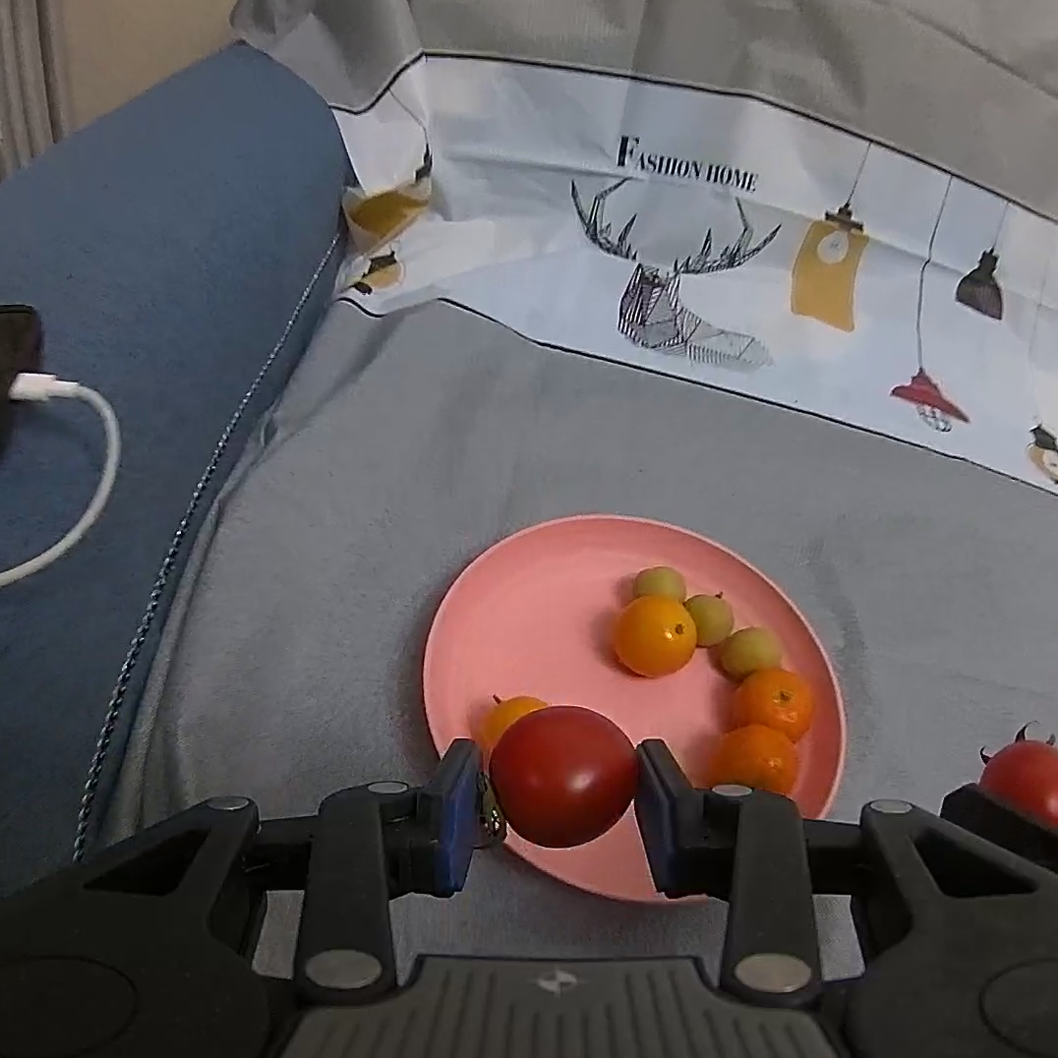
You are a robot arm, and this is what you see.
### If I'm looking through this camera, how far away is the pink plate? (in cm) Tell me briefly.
Estimated at 35.2 cm.

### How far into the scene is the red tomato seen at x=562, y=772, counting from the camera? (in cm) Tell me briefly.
That's 13.6 cm.

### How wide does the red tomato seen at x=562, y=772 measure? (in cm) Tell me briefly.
2.8 cm, roughly.

